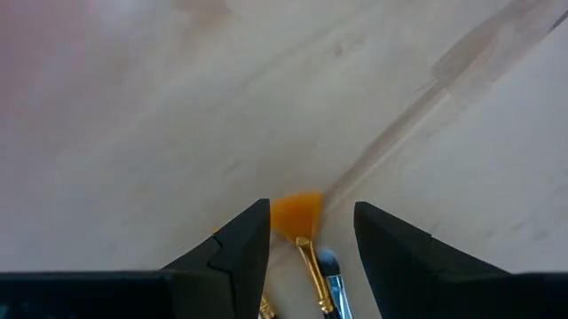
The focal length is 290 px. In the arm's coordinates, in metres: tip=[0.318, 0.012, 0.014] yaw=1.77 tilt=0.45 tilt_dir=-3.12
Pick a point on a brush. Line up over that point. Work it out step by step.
Brush: at (328, 262)
Going straight down, the gripper lands at: (309, 210)
Error right in the image ≈ 0.007 m
Error up in the image ≈ -0.021 m
Image right, in the arm's axes = (cos(yaw), sin(yaw)) = (cos(1.77), sin(1.77)) = (-0.198, 0.980)
Image up, in the arm's axes = (-sin(yaw), cos(yaw)) = (-0.980, -0.198)
Move = error right * image right + error up * image up = 0.007 * (-0.198, 0.980) + (-0.021) * (-0.980, -0.198) = (0.019, 0.011) m
Goal = tip + move = (0.318, 0.012) + (0.019, 0.011) = (0.337, 0.023) m
Distance to move = sqrt(0.019^2 + 0.011^2) = 0.022 m
Already lined up (within 0.02 m)? 0.022 >= 0.02, so no
